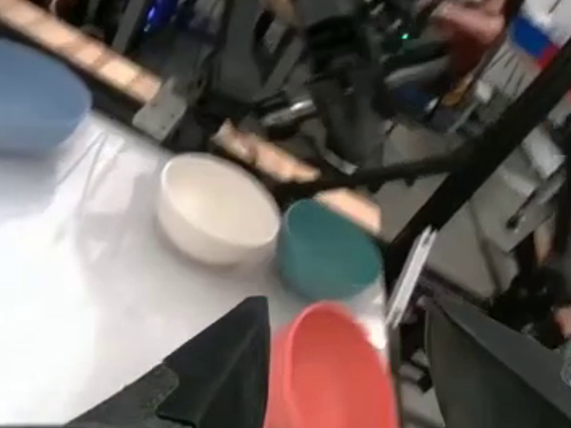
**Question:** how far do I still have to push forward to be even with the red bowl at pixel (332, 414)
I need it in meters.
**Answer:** 0.300 m

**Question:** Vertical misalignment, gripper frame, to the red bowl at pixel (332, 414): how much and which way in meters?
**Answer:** 0.270 m down

